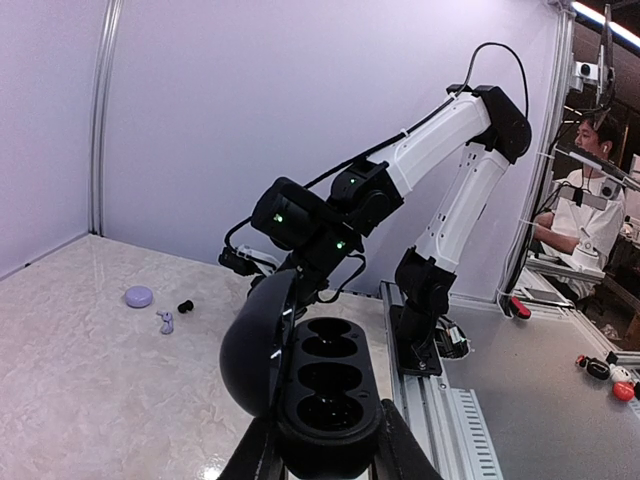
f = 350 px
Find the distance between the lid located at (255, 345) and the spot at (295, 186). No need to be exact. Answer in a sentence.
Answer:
It's about 345 millimeters.
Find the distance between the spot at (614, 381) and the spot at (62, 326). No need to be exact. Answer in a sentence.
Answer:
It's about 957 millimeters.
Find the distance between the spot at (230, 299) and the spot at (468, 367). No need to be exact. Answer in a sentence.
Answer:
It's about 421 millimeters.
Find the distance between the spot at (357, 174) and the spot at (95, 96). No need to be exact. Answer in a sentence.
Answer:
It's about 697 millimeters.
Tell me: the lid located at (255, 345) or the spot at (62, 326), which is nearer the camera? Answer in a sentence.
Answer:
It's the lid located at (255, 345).
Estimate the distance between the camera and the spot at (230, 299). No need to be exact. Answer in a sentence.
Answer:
The depth is 605 millimeters.
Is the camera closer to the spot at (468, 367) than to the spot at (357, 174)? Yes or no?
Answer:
No.
